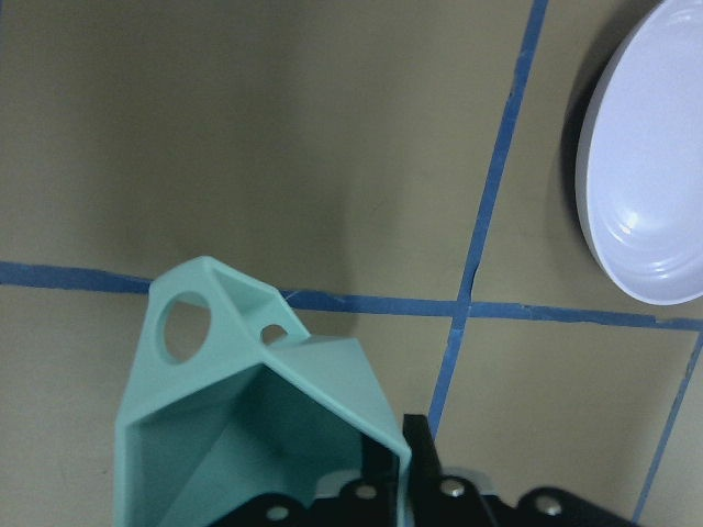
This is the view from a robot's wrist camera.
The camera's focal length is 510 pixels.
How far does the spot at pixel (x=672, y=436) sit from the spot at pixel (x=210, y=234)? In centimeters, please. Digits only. 42.6
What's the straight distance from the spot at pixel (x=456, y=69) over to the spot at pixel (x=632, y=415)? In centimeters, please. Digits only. 31.1
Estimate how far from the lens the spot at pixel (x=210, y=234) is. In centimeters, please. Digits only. 23.3
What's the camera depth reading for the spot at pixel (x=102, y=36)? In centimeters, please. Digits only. 19.5
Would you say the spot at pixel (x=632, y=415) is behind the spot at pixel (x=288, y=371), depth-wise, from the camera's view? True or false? true
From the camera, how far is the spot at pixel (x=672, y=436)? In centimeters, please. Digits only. 43.6
